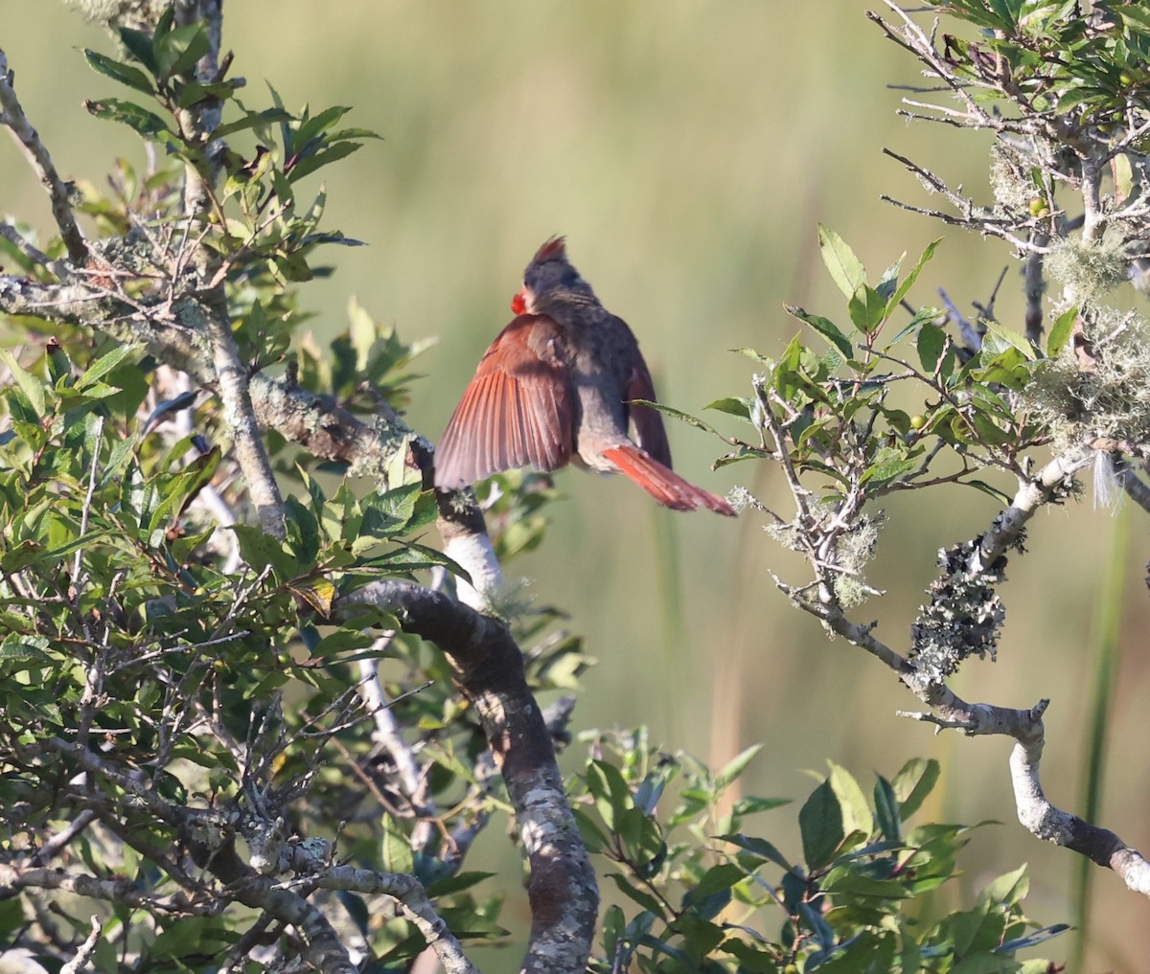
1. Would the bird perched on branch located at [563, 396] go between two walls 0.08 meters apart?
No.
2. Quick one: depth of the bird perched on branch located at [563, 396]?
1.29 meters.
